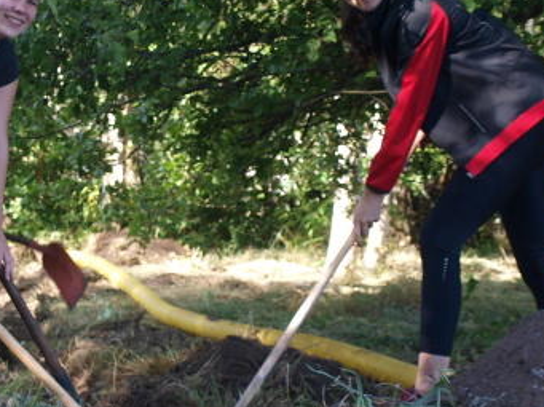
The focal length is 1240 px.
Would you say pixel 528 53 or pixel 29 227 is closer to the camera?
pixel 528 53

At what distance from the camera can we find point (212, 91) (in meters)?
6.08

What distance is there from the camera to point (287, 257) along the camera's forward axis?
413 inches

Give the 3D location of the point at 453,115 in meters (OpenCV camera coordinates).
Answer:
(0.60, -0.29, 4.16)

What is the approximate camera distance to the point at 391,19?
4.04 m

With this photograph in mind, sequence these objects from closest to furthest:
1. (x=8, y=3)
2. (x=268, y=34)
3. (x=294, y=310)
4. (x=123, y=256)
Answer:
(x=8, y=3)
(x=268, y=34)
(x=294, y=310)
(x=123, y=256)

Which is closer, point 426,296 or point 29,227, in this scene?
point 426,296

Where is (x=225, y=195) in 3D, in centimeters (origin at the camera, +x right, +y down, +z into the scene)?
(-25, -4, 677)

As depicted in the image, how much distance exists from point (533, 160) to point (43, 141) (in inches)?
110

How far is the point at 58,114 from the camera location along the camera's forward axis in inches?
222

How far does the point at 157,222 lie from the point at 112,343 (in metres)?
2.60

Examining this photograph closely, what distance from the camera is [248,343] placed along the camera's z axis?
474 cm

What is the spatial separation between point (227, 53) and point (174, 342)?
1375 mm

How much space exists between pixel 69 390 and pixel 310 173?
3.83 m

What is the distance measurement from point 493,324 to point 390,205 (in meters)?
3.90

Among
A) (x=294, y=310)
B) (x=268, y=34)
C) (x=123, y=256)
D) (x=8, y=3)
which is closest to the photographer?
(x=8, y=3)

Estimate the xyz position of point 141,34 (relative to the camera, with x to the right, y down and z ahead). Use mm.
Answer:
(-506, -652, 4811)

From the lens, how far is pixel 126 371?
5.01 m

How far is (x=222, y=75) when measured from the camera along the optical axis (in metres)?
6.49

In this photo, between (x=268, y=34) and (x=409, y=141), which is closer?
(x=409, y=141)

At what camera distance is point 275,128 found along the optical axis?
6369mm

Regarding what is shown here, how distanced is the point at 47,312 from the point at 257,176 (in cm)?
137

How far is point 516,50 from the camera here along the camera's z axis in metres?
4.14
